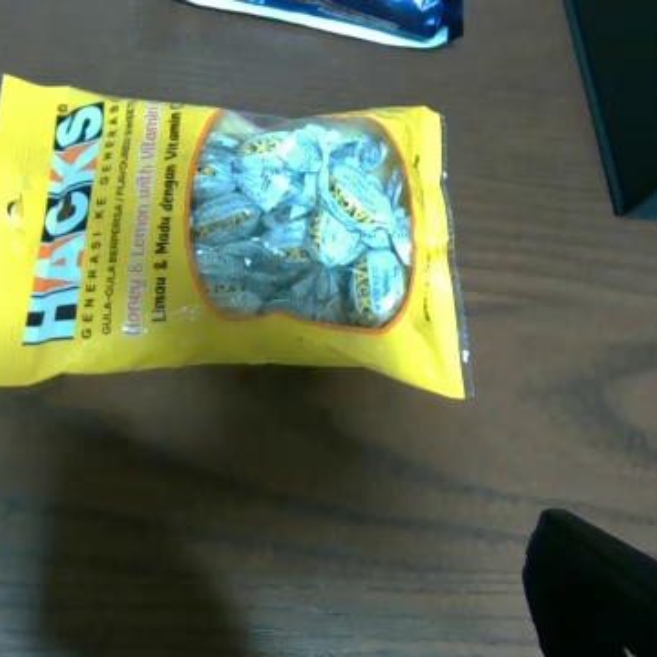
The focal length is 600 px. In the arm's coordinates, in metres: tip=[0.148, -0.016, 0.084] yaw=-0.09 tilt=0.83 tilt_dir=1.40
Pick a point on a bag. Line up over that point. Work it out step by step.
Bag: pixel (198, 236)
Going straight down, the gripper lands at: (216, 548)
Offset right in the picture ≈ -0.010 m
Offset up in the picture ≈ 0.091 m
Picture right, in the arm's axes = (cos(yaw), sin(yaw)) = (cos(-0.09), sin(-0.09)) = (0.996, -0.090)
Picture up, in the arm's axes = (-sin(yaw), cos(yaw)) = (0.090, 0.996)
Move = offset right * picture right + offset up * picture up = -0.010 * (0.996, -0.090) + 0.091 * (0.090, 0.996) = (-0.002, 0.092) m
Target = tip + move = (0.148, -0.016) + (-0.002, 0.092) = (0.146, 0.076) m
Distance to move = sqrt((-0.002)^2 + 0.092^2) = 0.092 m
Lined up before the move (within 0.02 m)? 0.092 >= 0.02, so no
